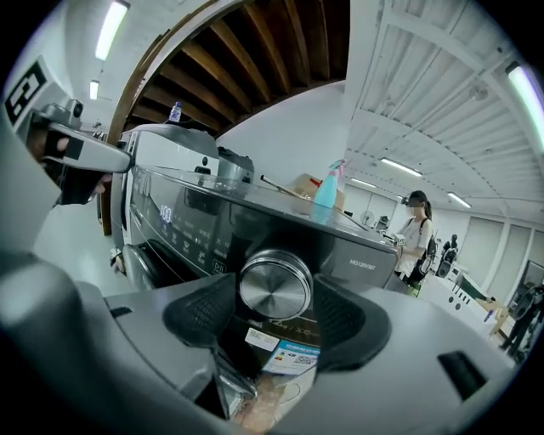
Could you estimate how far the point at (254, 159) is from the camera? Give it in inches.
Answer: 64.4 inches.
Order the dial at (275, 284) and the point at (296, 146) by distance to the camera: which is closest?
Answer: The dial at (275, 284).
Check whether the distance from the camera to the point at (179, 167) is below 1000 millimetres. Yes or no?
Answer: Yes.
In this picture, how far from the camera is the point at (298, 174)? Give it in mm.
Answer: 1553 millimetres.
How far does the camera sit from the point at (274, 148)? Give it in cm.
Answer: 154.3 centimetres.
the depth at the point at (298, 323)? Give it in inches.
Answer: 4.1 inches.
